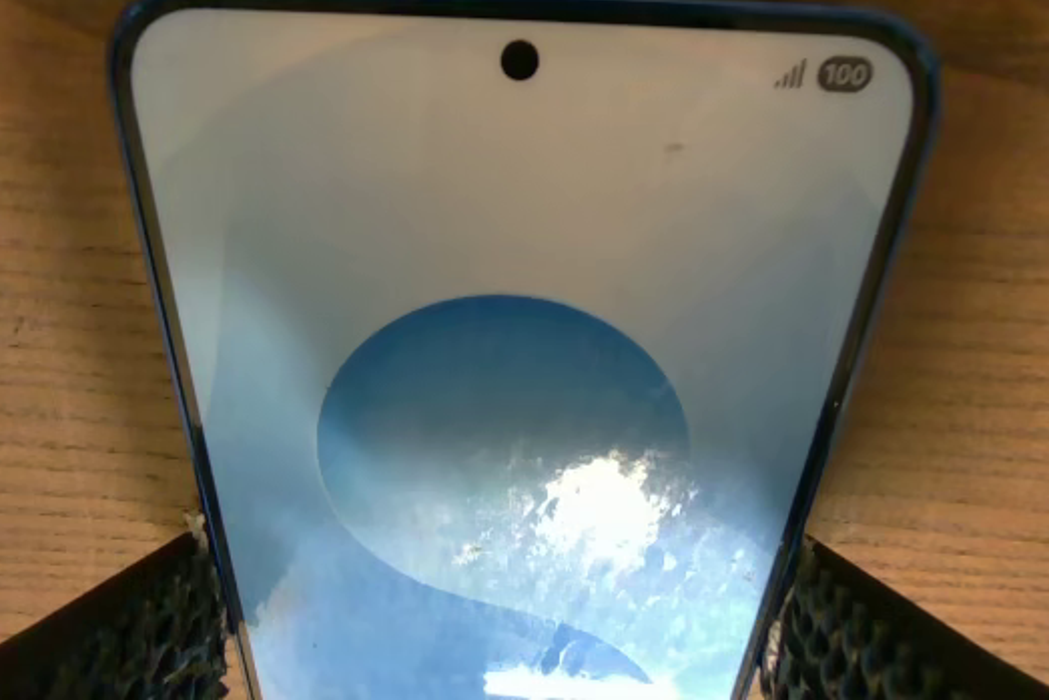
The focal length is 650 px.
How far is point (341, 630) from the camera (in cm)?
8.7
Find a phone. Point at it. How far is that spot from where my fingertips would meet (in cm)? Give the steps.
Where the fingertips would meet: pixel (498, 570), depth ≈ 9.5 cm
Phone: pixel (520, 279), depth ≈ 6.6 cm
Ahead = object depth - fingertip depth = 6.6 - 9.5 = -2.9 cm
Right of the fingertips ≈ 0.3 cm
Down from the fingertips ≈ -4.0 cm
Straight-line distance = √(ahead² + right² + down²) = √((-2.9)² + 0.3² + (-4.0)²) = 4.9 cm
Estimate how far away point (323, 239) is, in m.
0.064
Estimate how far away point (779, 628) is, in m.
0.088
